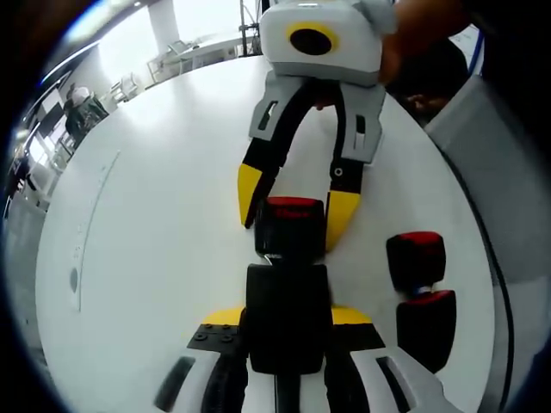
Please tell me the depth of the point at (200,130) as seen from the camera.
222 millimetres.

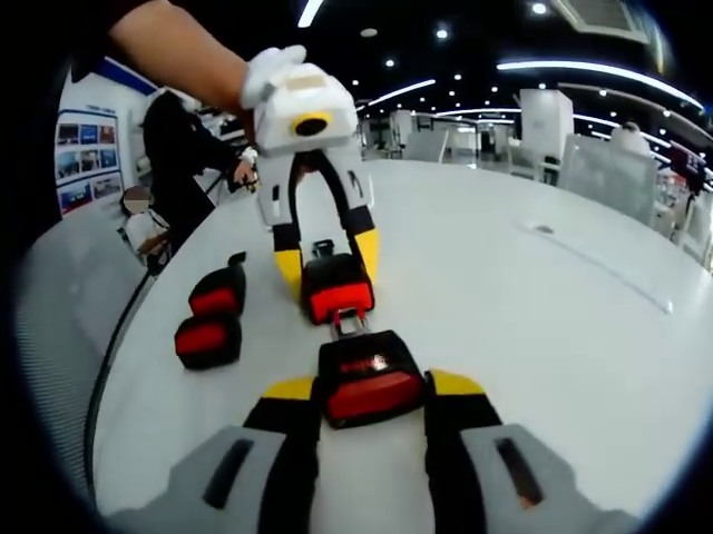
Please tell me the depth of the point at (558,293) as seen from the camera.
167 millimetres.

